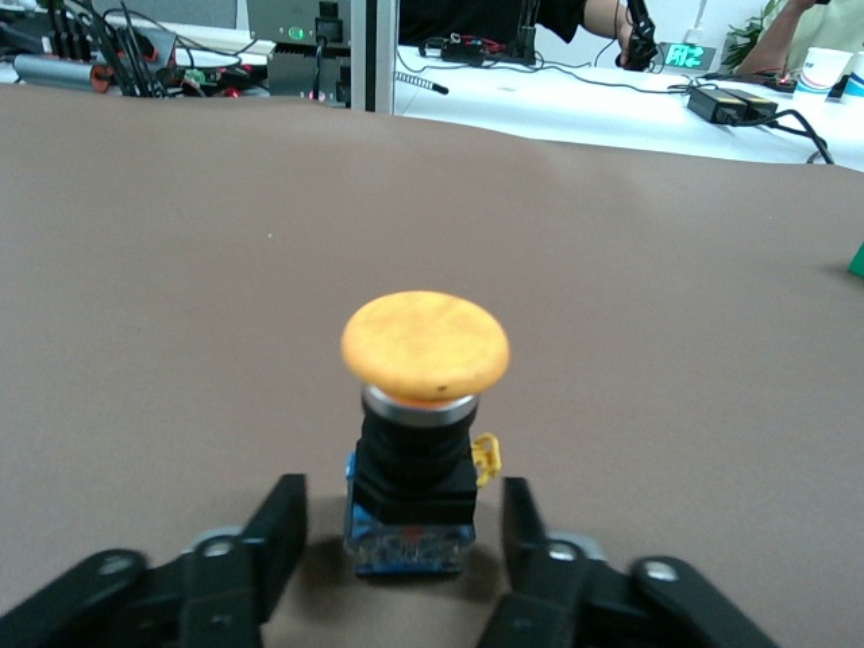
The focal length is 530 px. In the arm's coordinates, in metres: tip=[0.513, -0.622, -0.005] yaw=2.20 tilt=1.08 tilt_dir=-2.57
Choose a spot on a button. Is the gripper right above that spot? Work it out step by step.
Button: pixel (425, 354)
Spot straight below the gripper: (403, 527)
Error right in the image: about 0.001 m
Error up in the image: about -0.012 m (measured in the arm's xy plane; from this camera angle, the point appears above the landing spot)
Image right, in the arm's axes = (cos(yaw), sin(yaw)) = (cos(2.20), sin(2.20)) = (-0.589, 0.808)
Image up, in the arm's axes = (-sin(yaw), cos(yaw)) = (-0.808, -0.589)
Move = error right * image right + error up * image up = 0.001 * (-0.589, 0.808) + (-0.012) * (-0.808, -0.589) = (0.009, 0.008) m
New position = tip + move = (0.513, -0.622) + (0.009, 0.008) = (0.522, -0.614) m
Length of the move = sqrt(0.009^2 + 0.008^2) = 0.012 m
Lined up (within 0.02 m)? 0.012 < 0.02, so yes
